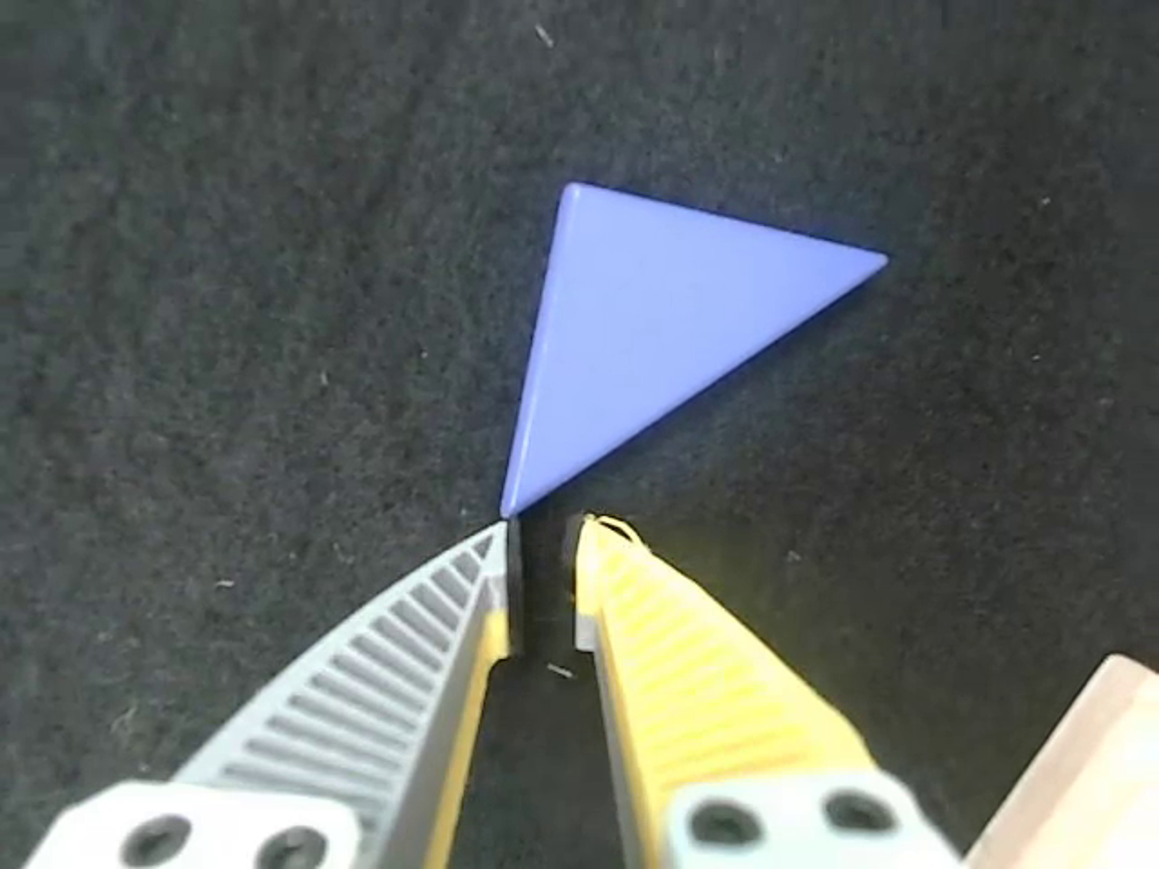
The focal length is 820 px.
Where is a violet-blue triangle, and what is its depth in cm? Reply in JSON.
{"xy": [661, 328], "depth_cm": 12.1}
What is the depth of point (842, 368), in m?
0.129
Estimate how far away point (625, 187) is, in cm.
12.2
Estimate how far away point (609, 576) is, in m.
0.113
